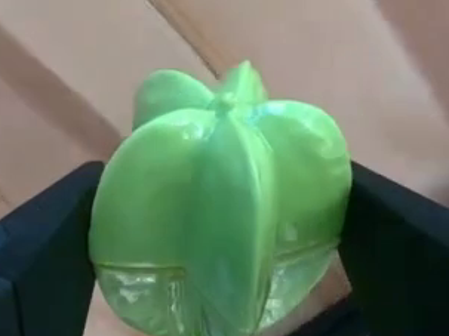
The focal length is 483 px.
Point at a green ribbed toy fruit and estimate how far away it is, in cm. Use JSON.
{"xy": [220, 207], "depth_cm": 8.3}
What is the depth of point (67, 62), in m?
0.14
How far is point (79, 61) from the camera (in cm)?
14.2
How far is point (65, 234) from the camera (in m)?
0.08
